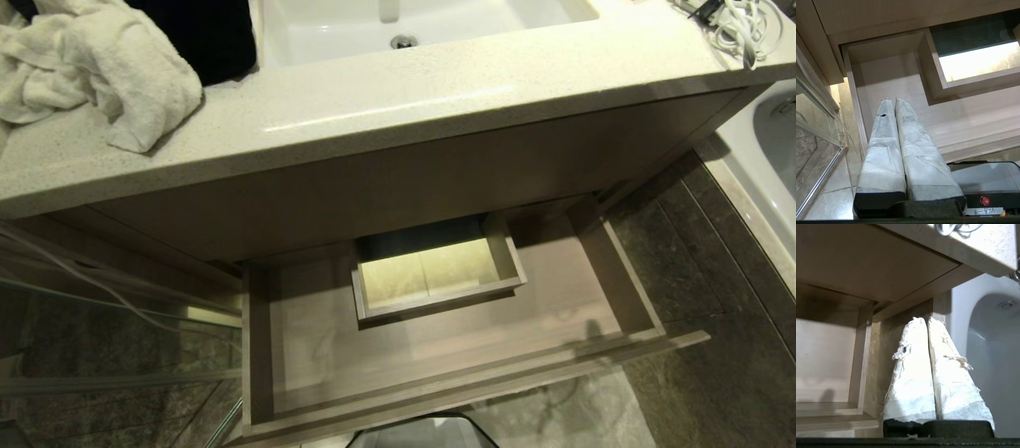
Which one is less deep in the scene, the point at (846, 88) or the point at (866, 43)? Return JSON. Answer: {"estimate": "point at (866, 43)"}
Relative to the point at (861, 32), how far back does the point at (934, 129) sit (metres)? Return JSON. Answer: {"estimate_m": 0.178}
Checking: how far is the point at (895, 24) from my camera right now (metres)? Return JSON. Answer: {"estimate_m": 0.499}
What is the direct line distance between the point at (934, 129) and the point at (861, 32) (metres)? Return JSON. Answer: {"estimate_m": 0.364}
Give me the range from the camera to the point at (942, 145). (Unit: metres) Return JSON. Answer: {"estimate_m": 0.647}
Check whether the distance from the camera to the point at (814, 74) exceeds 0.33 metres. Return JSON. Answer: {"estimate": true}
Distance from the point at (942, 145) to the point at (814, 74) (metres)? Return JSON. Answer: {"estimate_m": 0.433}
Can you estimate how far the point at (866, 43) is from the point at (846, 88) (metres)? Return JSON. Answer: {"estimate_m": 0.338}
